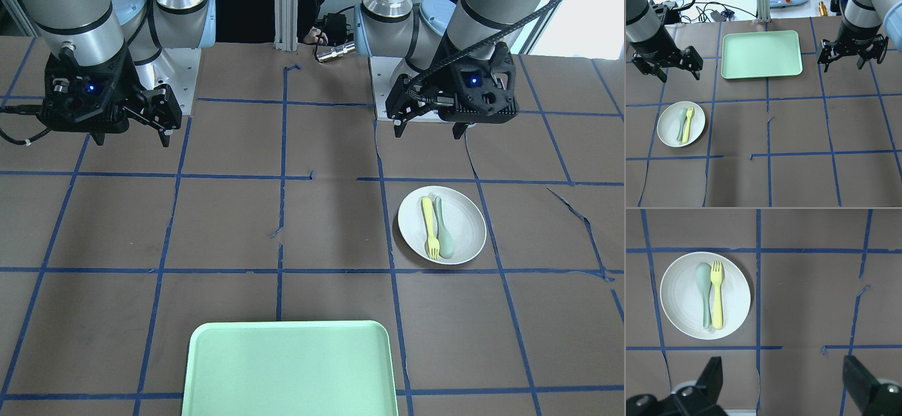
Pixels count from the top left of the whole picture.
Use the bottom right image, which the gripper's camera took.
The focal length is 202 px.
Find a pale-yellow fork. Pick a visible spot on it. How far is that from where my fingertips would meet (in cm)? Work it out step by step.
Where the fingertips would meet: at (781, 360), depth ≈ 15.9 cm
Pale-yellow fork: at (717, 295), depth ≈ 46.0 cm
Forward = object depth - fingertip depth = 46.0 - 15.9 = 30.1 cm
Right of the fingertips ≈ -12.6 cm
Down from the fingertips ≈ -7.6 cm
Total distance = √(forward² + right² + down²) = √(30.1² + (-12.6)² + (-7.6)²) = 33.5 cm
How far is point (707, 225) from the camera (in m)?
0.430
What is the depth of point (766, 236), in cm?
43.9
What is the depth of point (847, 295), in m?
0.483
